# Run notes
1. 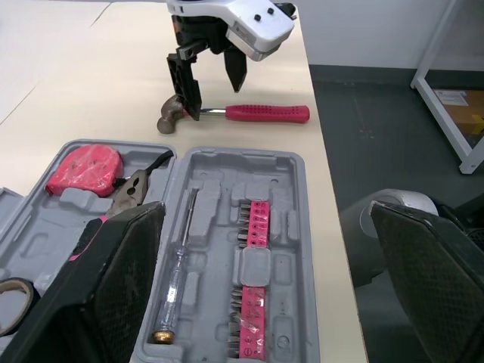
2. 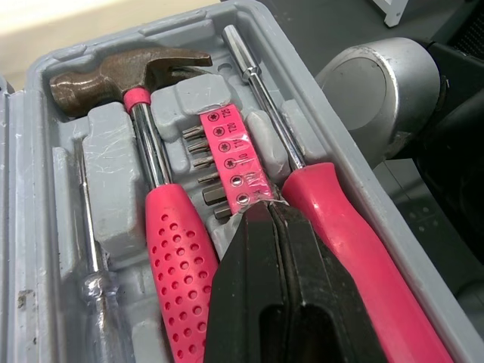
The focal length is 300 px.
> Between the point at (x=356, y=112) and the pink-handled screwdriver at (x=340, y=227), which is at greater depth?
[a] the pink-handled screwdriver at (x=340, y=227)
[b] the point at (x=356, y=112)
[b]
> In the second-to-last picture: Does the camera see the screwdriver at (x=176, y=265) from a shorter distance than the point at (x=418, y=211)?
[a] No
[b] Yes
[a]
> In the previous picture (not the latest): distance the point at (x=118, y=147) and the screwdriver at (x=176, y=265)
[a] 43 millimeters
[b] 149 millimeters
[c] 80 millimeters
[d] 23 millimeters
[b]
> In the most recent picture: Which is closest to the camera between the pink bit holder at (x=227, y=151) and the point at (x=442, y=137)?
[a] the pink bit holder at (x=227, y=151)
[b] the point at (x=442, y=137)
[a]
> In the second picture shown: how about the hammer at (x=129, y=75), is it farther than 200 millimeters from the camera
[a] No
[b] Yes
[a]
